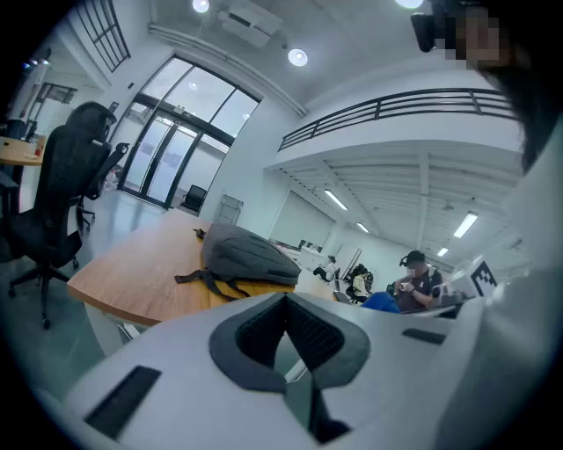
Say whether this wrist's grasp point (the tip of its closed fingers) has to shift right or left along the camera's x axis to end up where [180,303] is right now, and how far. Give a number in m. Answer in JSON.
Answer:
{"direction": "left", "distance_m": 0.231}

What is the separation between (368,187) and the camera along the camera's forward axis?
2.860 metres

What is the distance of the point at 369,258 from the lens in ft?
18.891

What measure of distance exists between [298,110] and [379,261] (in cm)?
721.0

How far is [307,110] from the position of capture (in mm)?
3742

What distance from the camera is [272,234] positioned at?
16.074 feet

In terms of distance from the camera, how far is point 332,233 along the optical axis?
6.531 metres

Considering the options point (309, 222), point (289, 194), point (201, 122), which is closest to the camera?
point (201, 122)

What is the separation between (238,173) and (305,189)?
2612mm

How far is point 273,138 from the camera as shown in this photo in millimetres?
3953

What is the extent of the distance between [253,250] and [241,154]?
4098 millimetres

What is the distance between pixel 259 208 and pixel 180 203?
2.319 m

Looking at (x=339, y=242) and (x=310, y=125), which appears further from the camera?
(x=339, y=242)

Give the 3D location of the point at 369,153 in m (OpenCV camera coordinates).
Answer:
(1.250, -1.069, 1.593)

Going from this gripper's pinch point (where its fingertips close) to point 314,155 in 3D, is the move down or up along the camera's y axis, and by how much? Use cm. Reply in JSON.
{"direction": "up", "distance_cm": 140.0}

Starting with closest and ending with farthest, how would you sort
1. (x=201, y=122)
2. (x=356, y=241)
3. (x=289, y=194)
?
(x=201, y=122) < (x=289, y=194) < (x=356, y=241)

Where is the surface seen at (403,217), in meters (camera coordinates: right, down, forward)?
(3.587, -0.267, 3.164)

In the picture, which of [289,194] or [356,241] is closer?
[289,194]

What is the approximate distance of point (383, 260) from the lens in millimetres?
5252

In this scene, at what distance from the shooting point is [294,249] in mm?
5577

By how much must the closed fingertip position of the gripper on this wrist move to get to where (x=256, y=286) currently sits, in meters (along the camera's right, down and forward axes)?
(-0.105, 0.162, 0.339)

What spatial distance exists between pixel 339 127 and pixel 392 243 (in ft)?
18.926

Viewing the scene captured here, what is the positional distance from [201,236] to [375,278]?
6984 millimetres

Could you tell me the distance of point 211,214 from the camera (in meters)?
3.563

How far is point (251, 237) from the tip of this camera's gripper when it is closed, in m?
0.381

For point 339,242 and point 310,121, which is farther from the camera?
point 339,242

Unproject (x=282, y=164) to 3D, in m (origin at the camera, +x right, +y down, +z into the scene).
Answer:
(-0.012, -1.641, 3.328)
